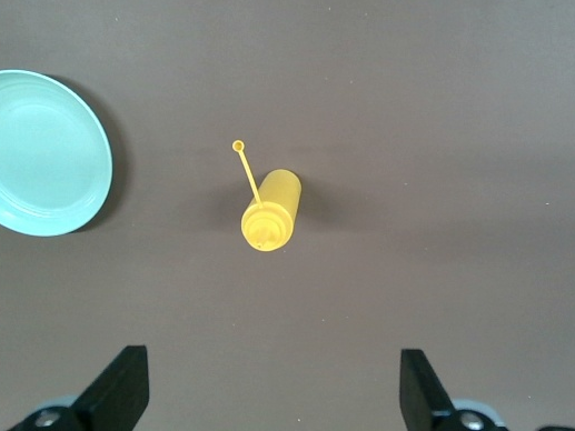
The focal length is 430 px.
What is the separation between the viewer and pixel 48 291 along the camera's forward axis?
60.0 centimetres

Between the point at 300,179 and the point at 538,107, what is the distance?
0.284m

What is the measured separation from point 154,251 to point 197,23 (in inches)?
11.22

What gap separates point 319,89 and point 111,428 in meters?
0.421

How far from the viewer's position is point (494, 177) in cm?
49.5

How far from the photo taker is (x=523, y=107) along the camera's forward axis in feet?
1.539

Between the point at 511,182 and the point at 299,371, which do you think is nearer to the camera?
the point at 511,182

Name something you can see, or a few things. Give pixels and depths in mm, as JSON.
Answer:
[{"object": "yellow bottle", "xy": [270, 211], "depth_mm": 382}]

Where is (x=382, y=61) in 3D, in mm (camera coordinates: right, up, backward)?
(105, 171, -468)

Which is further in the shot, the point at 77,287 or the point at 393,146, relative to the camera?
the point at 77,287

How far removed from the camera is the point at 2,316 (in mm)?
618

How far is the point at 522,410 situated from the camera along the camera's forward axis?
595 mm

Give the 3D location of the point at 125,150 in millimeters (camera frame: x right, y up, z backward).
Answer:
(-196, 79, -527)

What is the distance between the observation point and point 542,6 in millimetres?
435

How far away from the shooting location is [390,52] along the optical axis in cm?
46.4

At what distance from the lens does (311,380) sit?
60.9cm

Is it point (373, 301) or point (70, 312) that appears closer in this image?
point (373, 301)

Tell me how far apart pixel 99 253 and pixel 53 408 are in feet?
1.632
